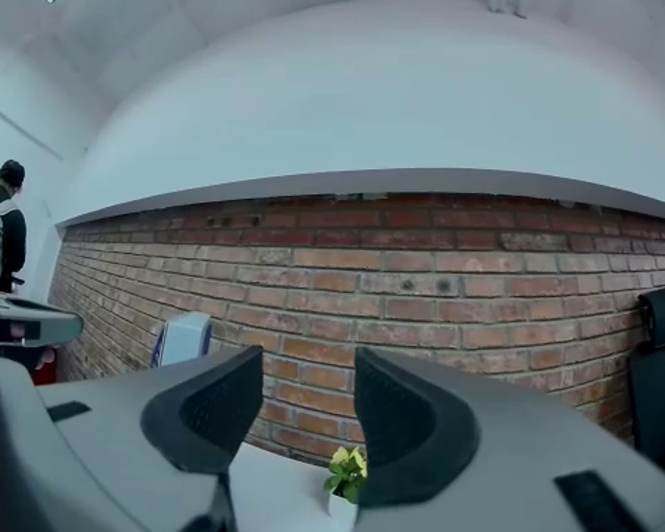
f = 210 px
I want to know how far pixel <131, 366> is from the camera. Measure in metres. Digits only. 0.57
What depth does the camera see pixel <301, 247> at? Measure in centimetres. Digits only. 56
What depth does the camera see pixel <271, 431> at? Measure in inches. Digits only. 18
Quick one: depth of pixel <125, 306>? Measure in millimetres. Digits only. 648
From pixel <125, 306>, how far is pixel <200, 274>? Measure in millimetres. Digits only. 471
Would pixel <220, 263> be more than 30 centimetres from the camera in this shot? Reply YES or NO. YES
